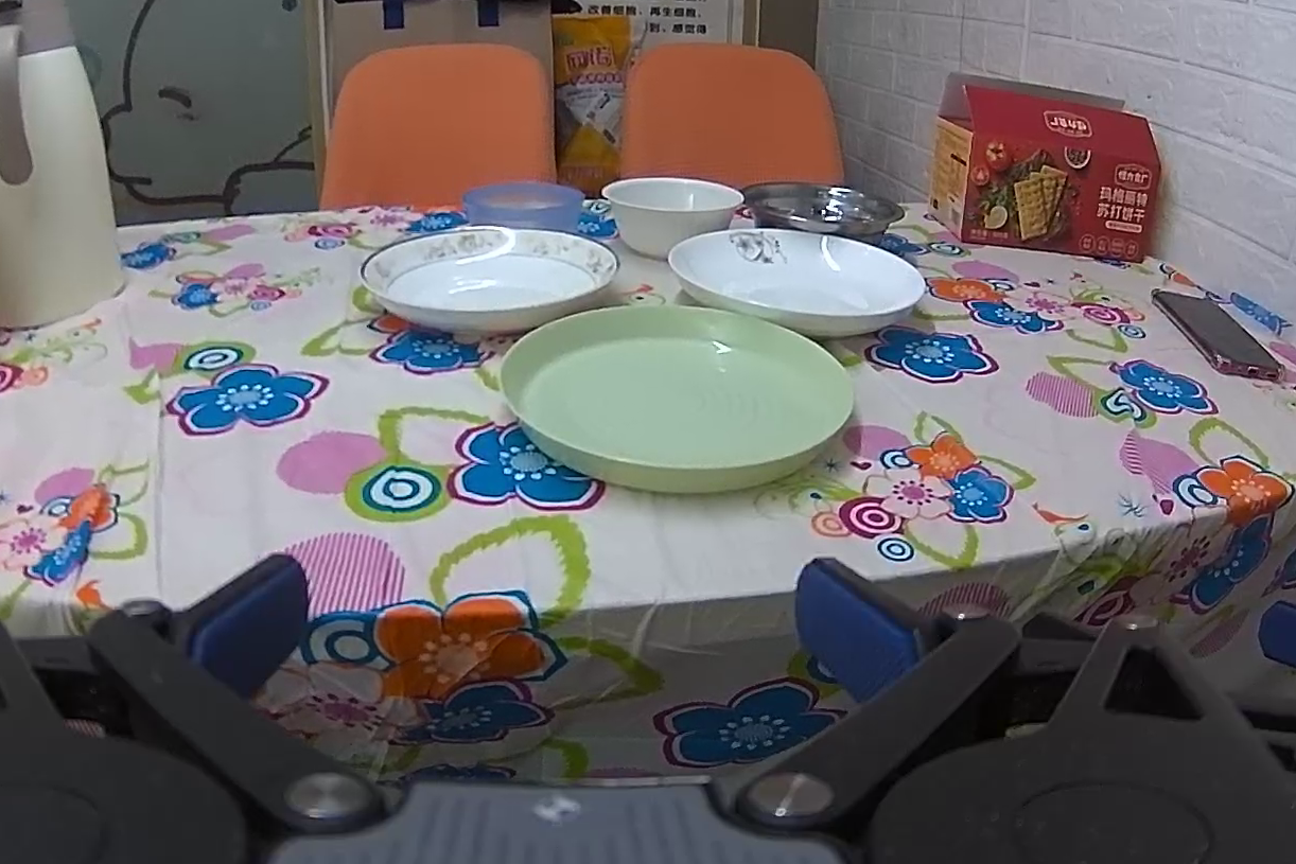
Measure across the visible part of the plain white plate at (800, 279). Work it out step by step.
True size: about 17.6 cm
Edge pixels: (668, 255), (915, 305)
Apparent size = sqrt((915 - 668)^2 + (305 - 255)^2) = 252 px
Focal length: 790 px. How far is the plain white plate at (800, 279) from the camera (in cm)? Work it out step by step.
Distance from the camera = focal length * true size / apparent size = 790 * 17.6 / 252 = 55.2 cm
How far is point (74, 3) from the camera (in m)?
1.451
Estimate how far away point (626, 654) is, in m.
0.285
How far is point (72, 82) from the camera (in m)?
0.489
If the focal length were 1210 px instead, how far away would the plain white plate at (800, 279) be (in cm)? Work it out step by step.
Distance from the camera = focal length * true size / apparent size = 1210 * 17.6 / 252 = 84.5 cm
